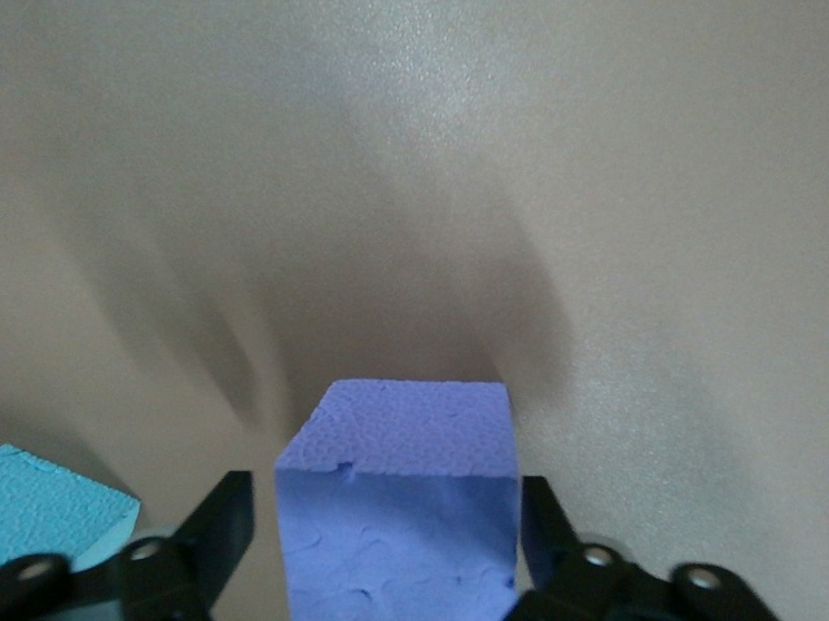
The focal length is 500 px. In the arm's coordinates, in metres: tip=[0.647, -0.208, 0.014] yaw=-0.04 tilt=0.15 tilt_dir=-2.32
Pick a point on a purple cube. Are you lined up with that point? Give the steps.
Purple cube: pixel (400, 519)
Where the gripper would land: (387, 505)
Gap right in the image: about 0.010 m
Gap up in the image: about 0.021 m (measured parallel to the ground, though from here the point appears below the landing spot)
Image right, in the arm's axes = (cos(yaw), sin(yaw)) = (cos(-0.04), sin(-0.04)) = (0.999, -0.040)
Image up, in the arm's axes = (-sin(yaw), cos(yaw)) = (0.040, 0.999)
Move = gap right * image right + gap up * image up = 0.010 * (0.999, -0.040) + 0.021 * (0.040, 0.999) = (0.011, 0.021) m
New position = tip + move = (0.647, -0.208) + (0.011, 0.021) = (0.658, -0.187) m
Distance to move = sqrt(0.011^2 + 0.021^2) = 0.024 m
Lined up (within 0.02 m)? 0.024 >= 0.02, so no
